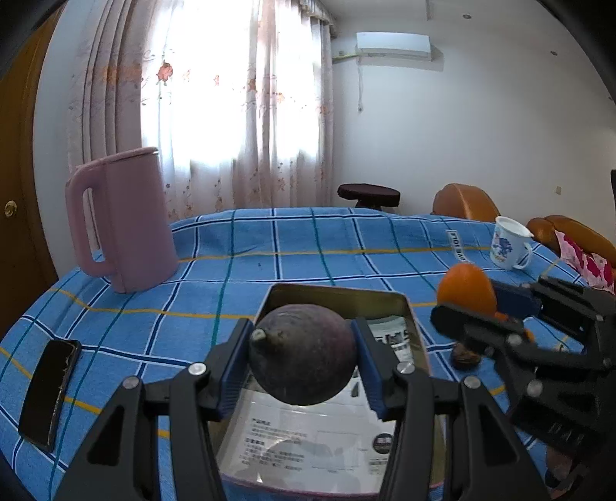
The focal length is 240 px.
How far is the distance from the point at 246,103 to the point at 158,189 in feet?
3.79

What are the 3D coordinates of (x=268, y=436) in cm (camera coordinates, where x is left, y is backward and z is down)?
(2.5, -14.1, 13.0)

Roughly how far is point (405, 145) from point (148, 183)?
2493 millimetres

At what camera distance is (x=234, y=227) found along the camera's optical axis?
42.5 centimetres

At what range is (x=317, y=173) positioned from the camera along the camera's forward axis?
213.5 centimetres

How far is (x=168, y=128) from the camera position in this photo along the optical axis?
2.534ft

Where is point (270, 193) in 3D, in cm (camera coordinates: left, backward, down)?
(21.6, -157.0, -48.6)

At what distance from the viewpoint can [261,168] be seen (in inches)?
56.91

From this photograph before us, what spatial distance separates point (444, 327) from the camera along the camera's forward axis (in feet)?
0.33

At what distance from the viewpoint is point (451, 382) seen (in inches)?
2.66

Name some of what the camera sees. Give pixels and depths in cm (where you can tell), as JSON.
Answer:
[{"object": "brown fruit", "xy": [465, 356], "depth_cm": 18.2}, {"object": "pink jug", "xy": [123, 219], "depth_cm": 26.1}, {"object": "white printed mug", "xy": [508, 247]}, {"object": "dark purple round fruit", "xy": [304, 353], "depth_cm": 8.4}, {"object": "black phone", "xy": [47, 389]}, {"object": "blue checked tablecloth", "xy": [308, 247], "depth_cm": 42.0}]

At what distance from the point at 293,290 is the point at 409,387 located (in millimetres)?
195

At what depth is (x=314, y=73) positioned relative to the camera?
168.4cm

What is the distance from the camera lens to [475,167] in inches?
71.03

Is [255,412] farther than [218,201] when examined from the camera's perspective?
No

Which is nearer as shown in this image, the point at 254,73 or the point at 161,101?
the point at 161,101

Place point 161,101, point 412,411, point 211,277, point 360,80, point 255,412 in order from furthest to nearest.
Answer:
point 360,80
point 161,101
point 211,277
point 255,412
point 412,411

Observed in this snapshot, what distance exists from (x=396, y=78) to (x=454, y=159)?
1.06m
